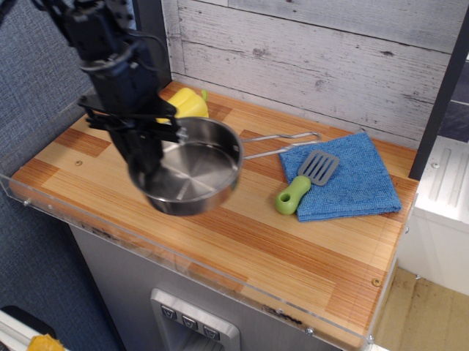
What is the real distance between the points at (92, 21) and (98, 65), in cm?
3.1
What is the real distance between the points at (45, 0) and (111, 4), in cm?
4.3
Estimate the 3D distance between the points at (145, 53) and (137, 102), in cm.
4.0
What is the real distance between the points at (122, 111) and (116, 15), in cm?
7.5
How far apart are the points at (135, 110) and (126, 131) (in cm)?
3.3
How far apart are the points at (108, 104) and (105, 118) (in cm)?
3.7
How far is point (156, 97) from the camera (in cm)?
36.7
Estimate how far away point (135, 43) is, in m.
0.350
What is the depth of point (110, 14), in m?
0.324
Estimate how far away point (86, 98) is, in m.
0.389
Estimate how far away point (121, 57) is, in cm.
33.0
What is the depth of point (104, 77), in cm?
33.8
